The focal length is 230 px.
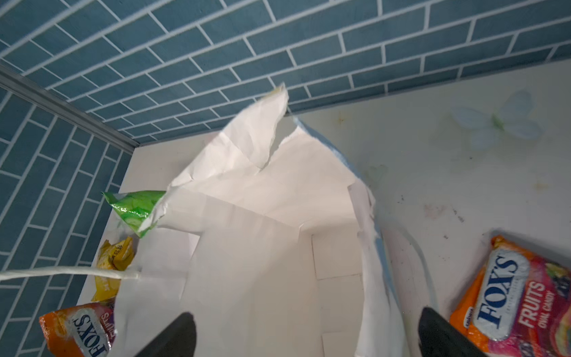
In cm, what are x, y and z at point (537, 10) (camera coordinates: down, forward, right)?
(-21.8, 30.3, 35.1)

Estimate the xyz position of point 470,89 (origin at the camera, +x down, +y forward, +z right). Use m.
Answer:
(-0.140, 0.372, 0.315)

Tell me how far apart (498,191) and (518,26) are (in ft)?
0.758

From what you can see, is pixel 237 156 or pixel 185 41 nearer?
pixel 237 156

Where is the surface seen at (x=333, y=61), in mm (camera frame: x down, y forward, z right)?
(-198, 423, 90)

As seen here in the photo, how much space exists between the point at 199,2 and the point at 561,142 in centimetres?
56.2

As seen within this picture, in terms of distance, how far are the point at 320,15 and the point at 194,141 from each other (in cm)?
44.1

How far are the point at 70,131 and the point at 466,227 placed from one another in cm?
92.6

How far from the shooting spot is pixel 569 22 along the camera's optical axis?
1.011 ft

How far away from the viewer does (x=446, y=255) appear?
0.986ft

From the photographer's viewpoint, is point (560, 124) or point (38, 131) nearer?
point (560, 124)

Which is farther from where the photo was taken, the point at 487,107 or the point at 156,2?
the point at 156,2

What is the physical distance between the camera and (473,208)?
307mm

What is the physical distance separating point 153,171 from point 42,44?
0.310 metres

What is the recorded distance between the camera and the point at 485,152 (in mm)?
327

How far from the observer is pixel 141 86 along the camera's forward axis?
1.835 feet

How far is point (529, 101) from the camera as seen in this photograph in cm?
32.8

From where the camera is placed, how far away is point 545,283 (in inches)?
8.53

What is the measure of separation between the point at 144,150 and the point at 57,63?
0.847 ft

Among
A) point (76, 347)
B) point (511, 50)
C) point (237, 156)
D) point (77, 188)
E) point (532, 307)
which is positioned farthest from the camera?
point (77, 188)

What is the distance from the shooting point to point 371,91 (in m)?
0.467

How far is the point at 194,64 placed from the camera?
0.482 meters

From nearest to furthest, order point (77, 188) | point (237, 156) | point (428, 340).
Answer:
point (428, 340) < point (237, 156) < point (77, 188)
